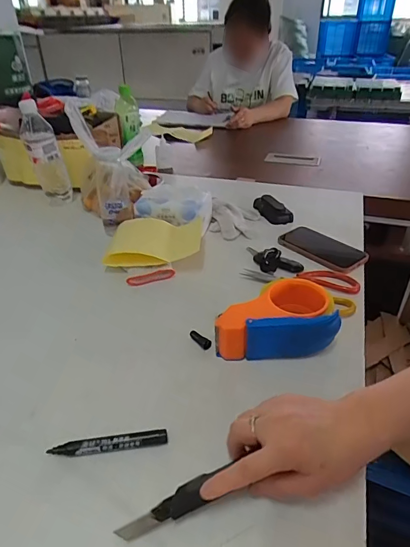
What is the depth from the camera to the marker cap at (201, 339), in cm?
52.7
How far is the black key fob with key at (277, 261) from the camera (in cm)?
67.9
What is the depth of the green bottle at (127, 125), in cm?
107.5
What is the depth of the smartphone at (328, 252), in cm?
71.7
